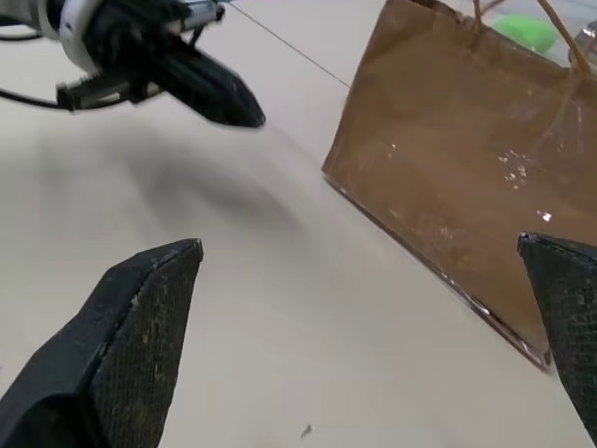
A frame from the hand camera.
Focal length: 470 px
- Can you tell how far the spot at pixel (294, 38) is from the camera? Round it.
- 55 centimetres
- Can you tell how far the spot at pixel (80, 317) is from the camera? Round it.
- 7 centimetres
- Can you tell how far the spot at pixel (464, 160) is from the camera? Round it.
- 26 centimetres
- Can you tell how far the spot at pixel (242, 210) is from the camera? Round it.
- 32 centimetres
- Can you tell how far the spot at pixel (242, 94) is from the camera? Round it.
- 25 centimetres
